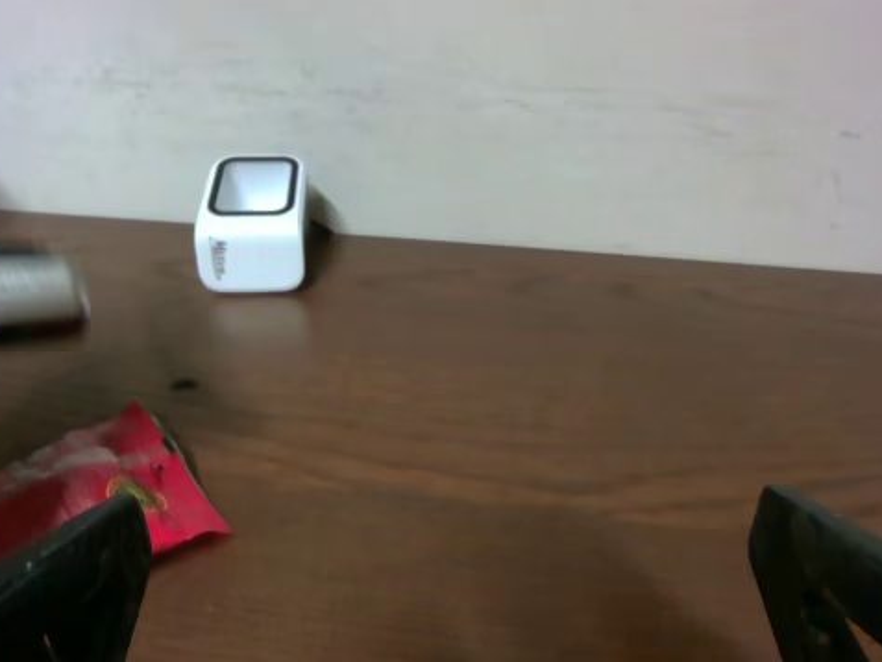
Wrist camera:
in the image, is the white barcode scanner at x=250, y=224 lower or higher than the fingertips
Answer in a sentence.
The white barcode scanner at x=250, y=224 is higher in the image.

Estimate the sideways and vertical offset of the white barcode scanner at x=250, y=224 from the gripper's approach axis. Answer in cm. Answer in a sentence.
To line the gripper up with the white barcode scanner at x=250, y=224 in its own frame, it should move 15.4 cm left and 5.3 cm down.

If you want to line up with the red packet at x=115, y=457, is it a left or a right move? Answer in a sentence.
With respect to the fingers, the red packet at x=115, y=457 is located on the left.

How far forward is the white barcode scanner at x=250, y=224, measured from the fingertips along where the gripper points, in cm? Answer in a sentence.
The remaining forward travel before the fingers are even with the white barcode scanner at x=250, y=224 is 39.6 cm.

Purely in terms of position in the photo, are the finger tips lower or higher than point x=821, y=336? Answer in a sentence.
In the photo, the finger tips appear lower than point x=821, y=336.

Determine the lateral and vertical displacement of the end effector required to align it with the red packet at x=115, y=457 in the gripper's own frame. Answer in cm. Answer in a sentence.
To line the gripper up with the red packet at x=115, y=457 in its own frame, it should move 16.6 cm left and 11.5 cm down.

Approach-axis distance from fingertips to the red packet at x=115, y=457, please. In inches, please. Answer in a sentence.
Only counting the approach direction, the red packet at x=115, y=457 is forward of the fingertip plane by 6.9 in.

